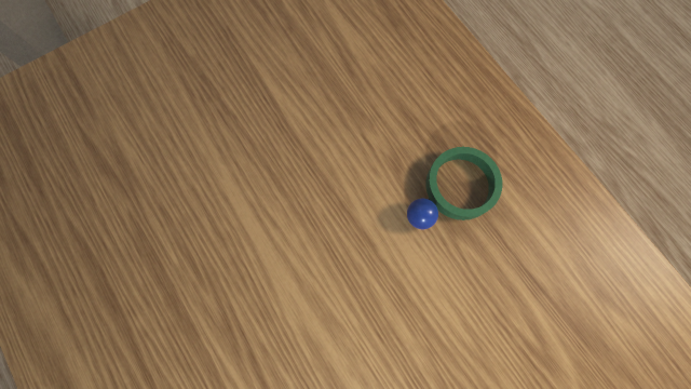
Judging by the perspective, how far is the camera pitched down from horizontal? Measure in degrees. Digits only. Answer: 75
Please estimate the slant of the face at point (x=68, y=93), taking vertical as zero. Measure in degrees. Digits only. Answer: 90
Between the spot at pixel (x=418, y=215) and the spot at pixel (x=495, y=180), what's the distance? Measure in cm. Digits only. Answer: 12
